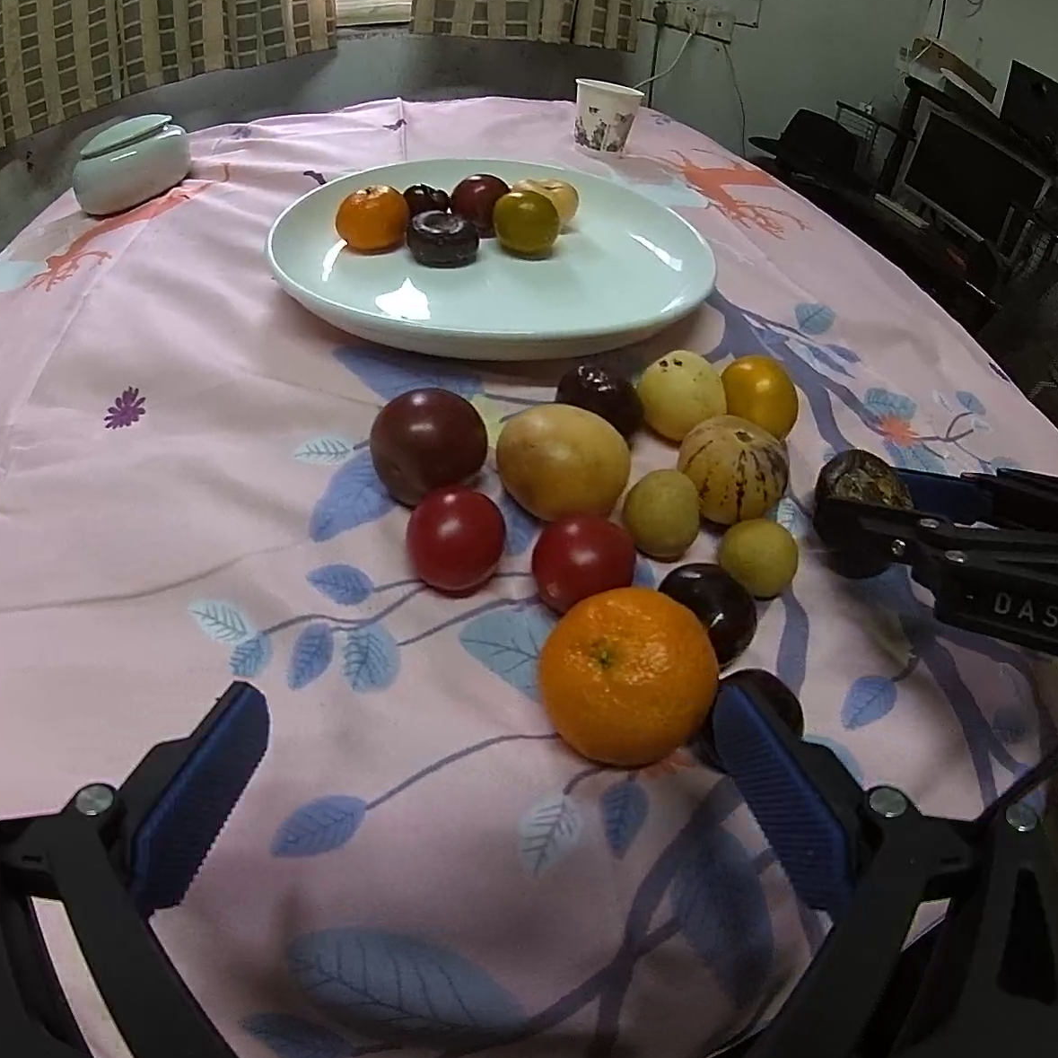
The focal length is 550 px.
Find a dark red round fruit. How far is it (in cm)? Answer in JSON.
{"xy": [426, 437], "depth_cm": 17.1}
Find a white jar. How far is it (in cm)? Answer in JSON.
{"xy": [137, 158], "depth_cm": 37.4}
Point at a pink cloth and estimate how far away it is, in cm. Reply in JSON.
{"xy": [112, 498], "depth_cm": 18.8}
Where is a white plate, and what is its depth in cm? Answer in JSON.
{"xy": [631, 267], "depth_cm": 30.4}
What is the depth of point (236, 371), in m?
0.229
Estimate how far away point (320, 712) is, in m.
0.146
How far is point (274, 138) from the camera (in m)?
0.495
